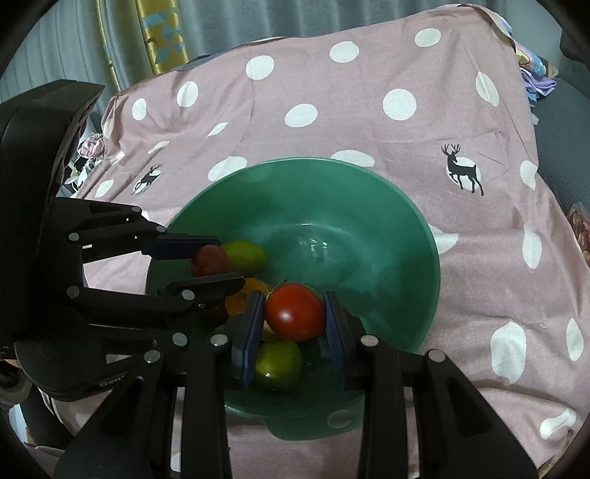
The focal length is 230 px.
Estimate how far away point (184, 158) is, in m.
0.406
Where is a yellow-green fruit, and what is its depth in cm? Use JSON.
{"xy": [279, 361], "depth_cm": 13.5}
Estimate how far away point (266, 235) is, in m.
0.233
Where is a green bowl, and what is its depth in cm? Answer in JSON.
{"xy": [332, 225], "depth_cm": 22.3}
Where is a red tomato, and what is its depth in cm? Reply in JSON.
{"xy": [294, 310], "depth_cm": 10.3}
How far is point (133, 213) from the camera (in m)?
0.125
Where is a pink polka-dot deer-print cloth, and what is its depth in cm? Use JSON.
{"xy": [420, 100], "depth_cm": 31.5}
